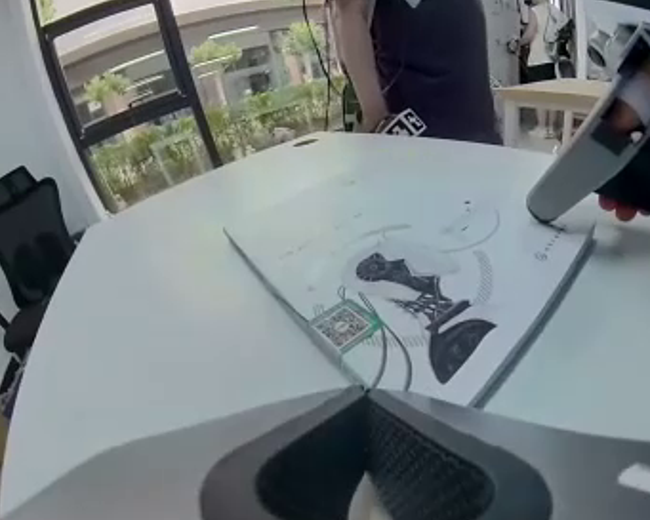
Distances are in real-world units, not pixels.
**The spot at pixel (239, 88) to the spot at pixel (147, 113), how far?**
The spot at pixel (239, 88) and the spot at pixel (147, 113) sit about 0.76 m from each other.

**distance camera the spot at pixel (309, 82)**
The spot at pixel (309, 82) is at a depth of 2.44 m.

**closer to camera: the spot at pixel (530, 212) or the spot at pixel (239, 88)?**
Of the two, the spot at pixel (530, 212) and the spot at pixel (239, 88), the one nearest the camera is the spot at pixel (530, 212).

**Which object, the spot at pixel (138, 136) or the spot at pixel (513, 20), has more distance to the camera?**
Ranking the spot at pixel (138, 136) and the spot at pixel (513, 20) by depth, the farther comes out as the spot at pixel (513, 20).

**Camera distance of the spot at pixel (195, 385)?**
Looking through the camera, the spot at pixel (195, 385) is about 0.14 m away.

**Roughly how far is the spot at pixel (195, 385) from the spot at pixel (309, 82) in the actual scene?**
Straight-line distance, the spot at pixel (195, 385) to the spot at pixel (309, 82): 2.87 m.

